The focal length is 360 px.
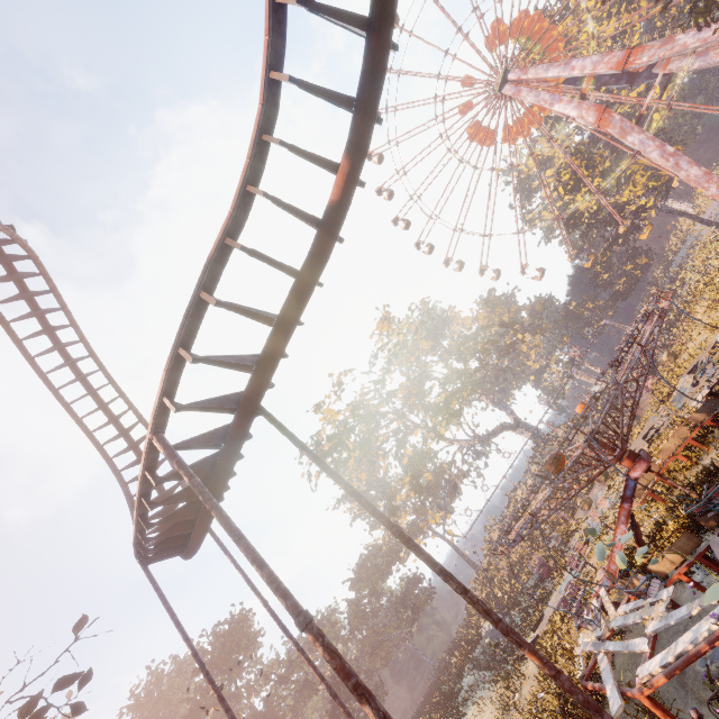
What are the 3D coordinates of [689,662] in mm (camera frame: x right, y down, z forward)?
(5840, 5362, 6367)

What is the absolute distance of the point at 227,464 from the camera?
7055mm

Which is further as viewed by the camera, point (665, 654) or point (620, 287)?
point (620, 287)

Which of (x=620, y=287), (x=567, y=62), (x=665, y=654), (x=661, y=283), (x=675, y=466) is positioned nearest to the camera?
(x=665, y=654)

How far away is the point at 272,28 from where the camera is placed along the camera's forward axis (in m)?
4.53

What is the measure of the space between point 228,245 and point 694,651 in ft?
34.4

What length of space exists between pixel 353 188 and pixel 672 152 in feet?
135

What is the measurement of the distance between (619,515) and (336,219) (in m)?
12.9

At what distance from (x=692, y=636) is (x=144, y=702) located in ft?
270

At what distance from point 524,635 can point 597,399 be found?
21.9 metres

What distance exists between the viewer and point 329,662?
4.06 meters

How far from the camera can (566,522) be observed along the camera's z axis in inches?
1154

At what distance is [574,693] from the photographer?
4512 millimetres

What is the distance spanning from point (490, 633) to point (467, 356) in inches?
1019

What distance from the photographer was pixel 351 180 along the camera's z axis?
5.56 meters

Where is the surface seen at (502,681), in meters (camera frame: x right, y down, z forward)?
(6.90, 15.50, 17.31)

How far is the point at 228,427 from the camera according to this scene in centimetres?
729

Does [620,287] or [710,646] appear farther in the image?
[620,287]

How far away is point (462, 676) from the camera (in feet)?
91.1

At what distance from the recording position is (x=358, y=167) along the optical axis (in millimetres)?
5535

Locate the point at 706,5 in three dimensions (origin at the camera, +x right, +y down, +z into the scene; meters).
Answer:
(22.81, -23.32, 23.66)

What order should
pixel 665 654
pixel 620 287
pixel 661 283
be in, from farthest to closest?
pixel 661 283 → pixel 620 287 → pixel 665 654

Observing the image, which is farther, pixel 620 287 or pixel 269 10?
pixel 620 287
